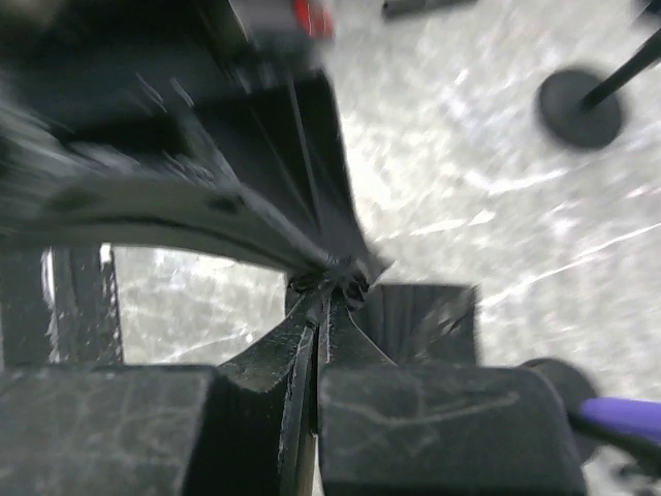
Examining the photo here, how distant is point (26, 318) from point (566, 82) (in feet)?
2.207

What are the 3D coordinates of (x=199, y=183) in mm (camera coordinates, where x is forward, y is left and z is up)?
(82, 28, 13)

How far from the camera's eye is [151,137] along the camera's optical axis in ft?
0.257

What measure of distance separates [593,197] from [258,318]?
1.370 ft

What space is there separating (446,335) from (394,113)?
0.266 metres

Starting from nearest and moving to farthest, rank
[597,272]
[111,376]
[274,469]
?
[111,376] → [274,469] → [597,272]

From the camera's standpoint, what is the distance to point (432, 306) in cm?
45.2

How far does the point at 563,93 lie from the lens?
487 mm

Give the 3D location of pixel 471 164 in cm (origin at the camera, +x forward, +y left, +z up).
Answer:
(48.2, -15.8, 9.6)

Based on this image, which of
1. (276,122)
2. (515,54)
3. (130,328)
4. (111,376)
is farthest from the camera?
(515,54)

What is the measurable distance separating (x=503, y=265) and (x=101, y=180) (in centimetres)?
45.8

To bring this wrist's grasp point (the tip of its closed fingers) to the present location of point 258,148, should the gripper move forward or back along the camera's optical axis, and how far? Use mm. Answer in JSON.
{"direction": "back", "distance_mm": 35}

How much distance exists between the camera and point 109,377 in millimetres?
33

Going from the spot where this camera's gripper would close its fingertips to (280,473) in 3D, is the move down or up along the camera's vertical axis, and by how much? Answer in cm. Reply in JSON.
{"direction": "down", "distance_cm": 1.8}

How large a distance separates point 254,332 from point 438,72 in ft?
1.244

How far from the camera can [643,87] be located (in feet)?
1.674

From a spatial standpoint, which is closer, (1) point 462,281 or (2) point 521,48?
(1) point 462,281

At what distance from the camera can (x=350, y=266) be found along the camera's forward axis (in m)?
0.139

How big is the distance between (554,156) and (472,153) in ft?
0.332

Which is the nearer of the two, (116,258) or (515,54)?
(116,258)

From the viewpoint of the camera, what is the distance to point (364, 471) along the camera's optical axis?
29mm

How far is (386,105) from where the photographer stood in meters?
0.489

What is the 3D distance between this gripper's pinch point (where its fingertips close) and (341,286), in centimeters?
1.1

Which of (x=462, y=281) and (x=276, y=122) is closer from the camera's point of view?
(x=276, y=122)

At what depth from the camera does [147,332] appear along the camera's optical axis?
434mm

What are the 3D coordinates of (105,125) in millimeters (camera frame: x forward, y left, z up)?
(71, 41, 21)

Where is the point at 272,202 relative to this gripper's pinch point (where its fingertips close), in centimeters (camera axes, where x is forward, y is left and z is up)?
(-3.8, 1.3, 3.0)
